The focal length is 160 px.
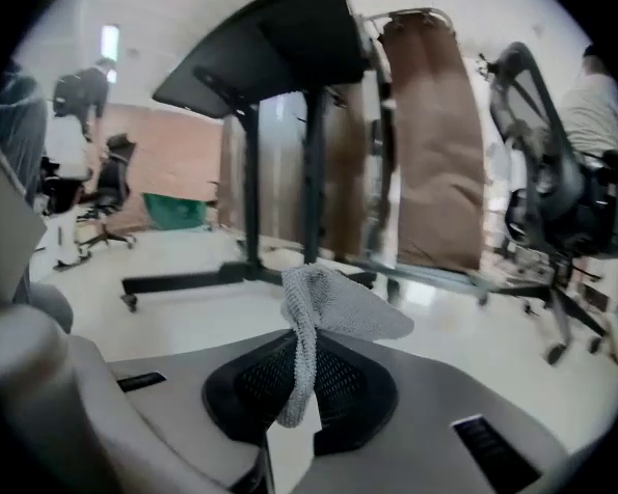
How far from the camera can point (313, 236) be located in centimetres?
41.0

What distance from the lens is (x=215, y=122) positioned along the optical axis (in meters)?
3.296

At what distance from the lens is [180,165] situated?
287.0 cm

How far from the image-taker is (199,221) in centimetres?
294.6

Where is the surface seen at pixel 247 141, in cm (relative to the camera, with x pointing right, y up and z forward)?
(-19.6, 34.1, 43.2)

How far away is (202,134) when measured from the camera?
3.100 metres

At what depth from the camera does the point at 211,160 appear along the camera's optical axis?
11.486 feet

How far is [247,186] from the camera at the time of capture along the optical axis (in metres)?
0.464

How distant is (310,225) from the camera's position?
404 mm

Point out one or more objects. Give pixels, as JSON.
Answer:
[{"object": "grey mesh cloth", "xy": [327, 302]}]
